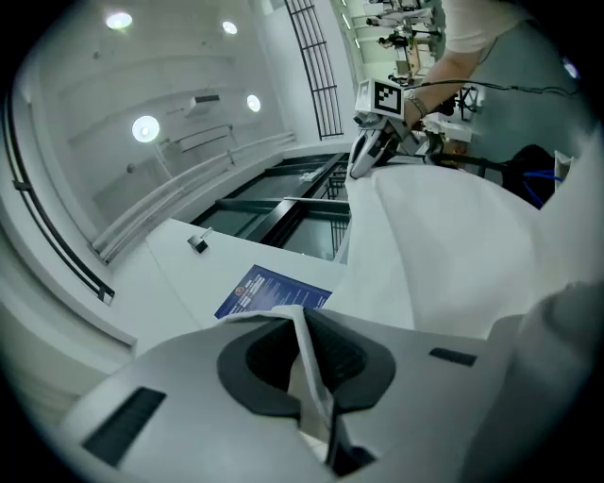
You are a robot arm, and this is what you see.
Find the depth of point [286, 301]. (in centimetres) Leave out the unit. 51.0
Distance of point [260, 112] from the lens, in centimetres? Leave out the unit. 370.8
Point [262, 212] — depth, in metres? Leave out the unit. 2.087
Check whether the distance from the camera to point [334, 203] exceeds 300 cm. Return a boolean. false
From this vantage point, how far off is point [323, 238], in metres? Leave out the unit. 1.355
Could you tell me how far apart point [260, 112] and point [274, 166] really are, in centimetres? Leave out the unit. 202.7
